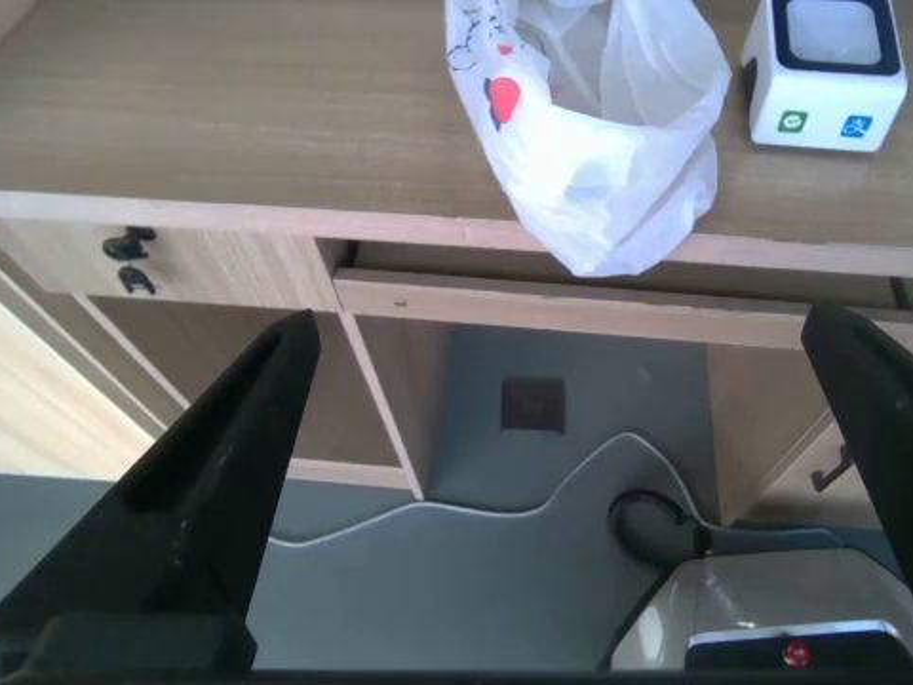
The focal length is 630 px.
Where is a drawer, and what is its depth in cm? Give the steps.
Pixel: (210, 267)
Endpoints: (6, 252), (327, 273)
Size in pixels = sqrt((327 - 6)^2 + (273 - 252)^2) = 322 px
Actual size ≈ 29.4 cm
Depth = focal length * actual size / size in pixels = 630 * 29.4 / 322 = 57.5 cm
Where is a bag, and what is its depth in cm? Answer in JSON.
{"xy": [590, 77], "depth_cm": 48.8}
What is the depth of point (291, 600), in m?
1.002
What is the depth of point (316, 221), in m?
0.467
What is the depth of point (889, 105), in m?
0.442
